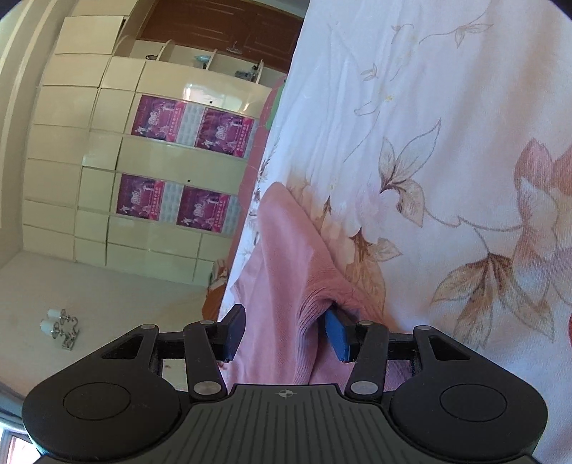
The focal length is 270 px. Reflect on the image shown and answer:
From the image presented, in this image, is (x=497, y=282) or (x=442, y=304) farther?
(x=442, y=304)

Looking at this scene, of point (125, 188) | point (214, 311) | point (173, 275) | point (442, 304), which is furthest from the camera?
point (173, 275)

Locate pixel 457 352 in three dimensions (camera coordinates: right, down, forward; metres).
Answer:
(0.054, 0.033, 0.067)

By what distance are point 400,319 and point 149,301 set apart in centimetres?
235.6

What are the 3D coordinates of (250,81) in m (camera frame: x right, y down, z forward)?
(-0.361, -1.639, 2.261)

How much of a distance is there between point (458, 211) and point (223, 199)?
2.423 m

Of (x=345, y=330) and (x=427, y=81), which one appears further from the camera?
(x=427, y=81)

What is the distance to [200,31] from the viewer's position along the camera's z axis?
203.4 centimetres

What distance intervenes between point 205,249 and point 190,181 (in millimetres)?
672

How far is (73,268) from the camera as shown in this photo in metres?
2.001

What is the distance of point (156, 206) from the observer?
2229 millimetres

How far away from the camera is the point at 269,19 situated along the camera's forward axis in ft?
7.107

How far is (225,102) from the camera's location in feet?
6.823

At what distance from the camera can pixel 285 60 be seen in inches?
94.57

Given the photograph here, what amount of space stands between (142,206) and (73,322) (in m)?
1.222

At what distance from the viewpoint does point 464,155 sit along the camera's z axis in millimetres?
111

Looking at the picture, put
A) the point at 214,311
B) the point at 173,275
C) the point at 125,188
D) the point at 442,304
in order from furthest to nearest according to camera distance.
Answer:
the point at 173,275, the point at 125,188, the point at 214,311, the point at 442,304

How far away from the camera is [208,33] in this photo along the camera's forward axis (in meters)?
2.066

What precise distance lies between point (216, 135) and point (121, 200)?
1058 millimetres

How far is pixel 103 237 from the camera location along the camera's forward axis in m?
2.127

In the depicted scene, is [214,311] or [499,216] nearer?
[499,216]

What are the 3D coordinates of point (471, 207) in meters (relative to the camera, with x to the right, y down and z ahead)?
(0.090, -0.019, 0.107)

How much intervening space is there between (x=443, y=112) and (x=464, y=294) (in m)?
0.104
